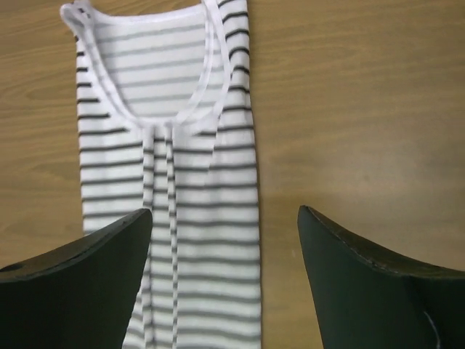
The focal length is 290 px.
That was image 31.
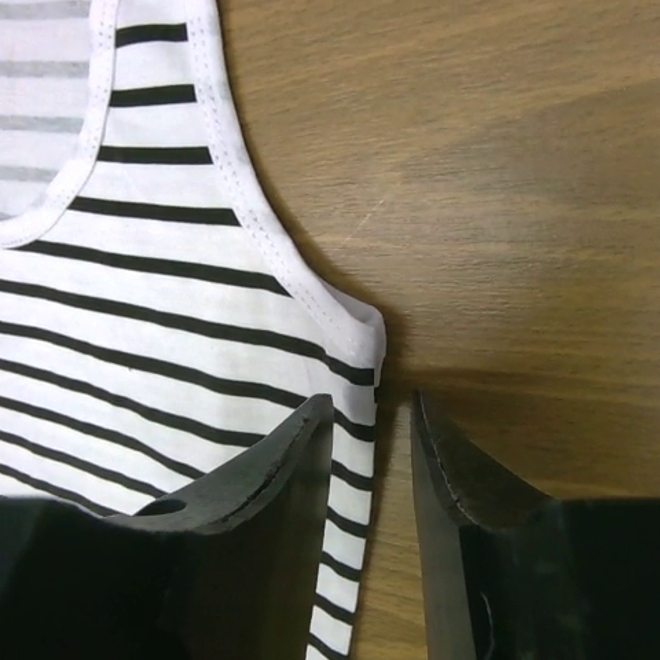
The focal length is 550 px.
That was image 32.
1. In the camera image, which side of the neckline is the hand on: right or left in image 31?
right
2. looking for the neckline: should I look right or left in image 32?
left
